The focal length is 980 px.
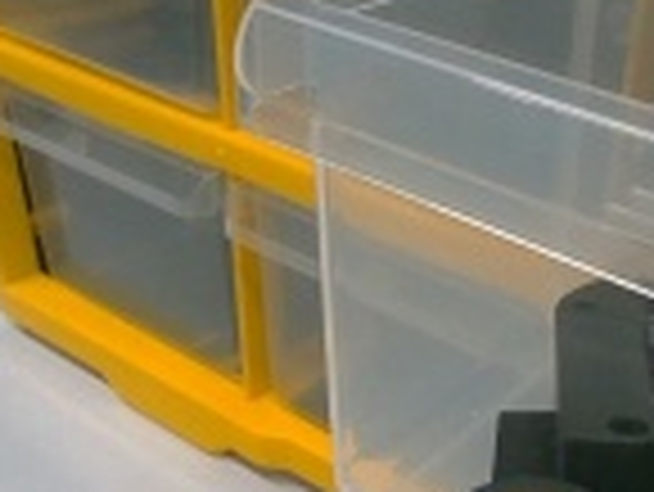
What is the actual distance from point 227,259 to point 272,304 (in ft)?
0.065

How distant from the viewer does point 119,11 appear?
0.311 m

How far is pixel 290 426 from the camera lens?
327 mm

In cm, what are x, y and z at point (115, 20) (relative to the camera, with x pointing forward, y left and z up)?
(31.4, 5.9, 6.5)

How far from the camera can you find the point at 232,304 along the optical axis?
0.328 metres

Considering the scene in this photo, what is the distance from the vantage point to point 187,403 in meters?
0.346

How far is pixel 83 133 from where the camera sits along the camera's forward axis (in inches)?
13.36

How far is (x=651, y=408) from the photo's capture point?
0.267 feet

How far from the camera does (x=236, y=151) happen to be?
0.291 meters

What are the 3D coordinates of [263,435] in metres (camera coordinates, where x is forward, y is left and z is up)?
(0.326, 0.019, -0.061)

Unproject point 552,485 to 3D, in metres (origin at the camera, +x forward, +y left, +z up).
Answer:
(0.075, -0.018, -0.019)

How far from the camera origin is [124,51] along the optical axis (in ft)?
1.038

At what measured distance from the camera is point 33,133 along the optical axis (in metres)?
0.355
